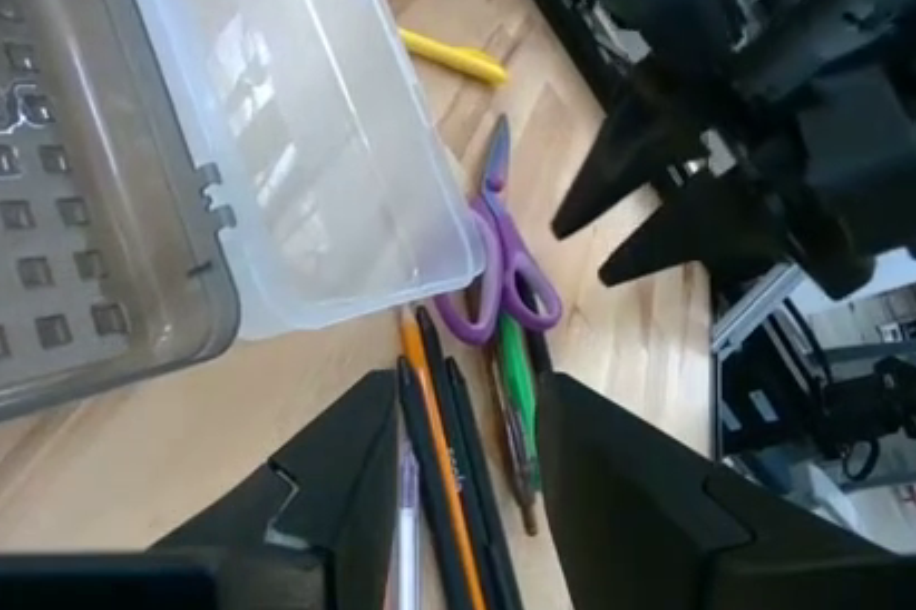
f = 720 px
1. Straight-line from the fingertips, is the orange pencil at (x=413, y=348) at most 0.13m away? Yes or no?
No.
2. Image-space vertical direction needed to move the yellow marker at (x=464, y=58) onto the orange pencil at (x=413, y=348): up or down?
Down.
